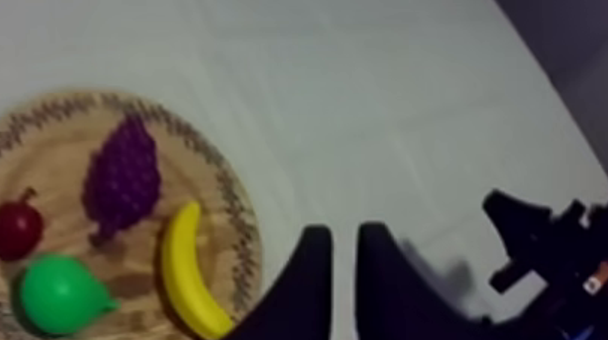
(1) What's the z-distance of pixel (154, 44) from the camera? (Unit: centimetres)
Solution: ~73.9 centimetres
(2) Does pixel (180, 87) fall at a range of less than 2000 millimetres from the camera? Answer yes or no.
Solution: Yes
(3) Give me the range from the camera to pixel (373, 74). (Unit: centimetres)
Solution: ~94.5 centimetres
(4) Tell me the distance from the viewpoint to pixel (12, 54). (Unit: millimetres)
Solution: ~610 millimetres
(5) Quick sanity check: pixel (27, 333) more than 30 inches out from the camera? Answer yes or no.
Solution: No
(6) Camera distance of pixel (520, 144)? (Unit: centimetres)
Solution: ~106.7 centimetres
